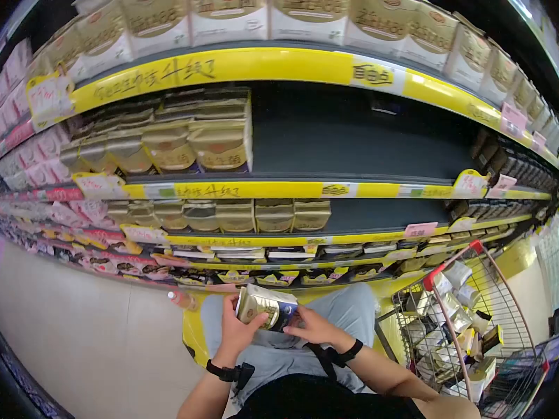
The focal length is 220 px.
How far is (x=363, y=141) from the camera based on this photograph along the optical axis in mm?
568

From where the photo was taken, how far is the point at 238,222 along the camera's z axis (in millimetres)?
535

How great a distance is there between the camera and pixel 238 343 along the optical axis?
1.266 ft

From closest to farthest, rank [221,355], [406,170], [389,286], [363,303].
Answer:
[221,355] → [406,170] → [363,303] → [389,286]

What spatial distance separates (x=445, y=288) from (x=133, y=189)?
105.3cm

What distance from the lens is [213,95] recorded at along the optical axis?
353 millimetres

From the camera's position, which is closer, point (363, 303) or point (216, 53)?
point (216, 53)

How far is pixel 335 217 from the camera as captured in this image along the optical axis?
0.563 meters

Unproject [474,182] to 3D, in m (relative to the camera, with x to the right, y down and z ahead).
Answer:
(0.550, -0.067, 0.415)

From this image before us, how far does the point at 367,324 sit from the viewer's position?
58.2 centimetres

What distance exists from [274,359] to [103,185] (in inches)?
24.97

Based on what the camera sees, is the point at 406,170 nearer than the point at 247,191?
No

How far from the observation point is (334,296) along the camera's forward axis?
0.760 meters

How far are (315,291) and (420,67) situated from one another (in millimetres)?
934

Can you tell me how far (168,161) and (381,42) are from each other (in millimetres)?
381

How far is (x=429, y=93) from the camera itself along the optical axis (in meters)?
0.213

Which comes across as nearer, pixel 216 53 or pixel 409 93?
pixel 216 53

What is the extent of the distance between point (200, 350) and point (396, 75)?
4.228 ft

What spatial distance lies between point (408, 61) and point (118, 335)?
1.581 metres

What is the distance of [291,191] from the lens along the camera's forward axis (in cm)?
42.4

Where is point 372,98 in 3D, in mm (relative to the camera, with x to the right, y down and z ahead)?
(290, -347, 560)

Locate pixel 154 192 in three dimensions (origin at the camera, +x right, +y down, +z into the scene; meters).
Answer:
(-0.266, -0.034, 0.399)

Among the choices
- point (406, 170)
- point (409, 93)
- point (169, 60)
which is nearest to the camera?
point (169, 60)
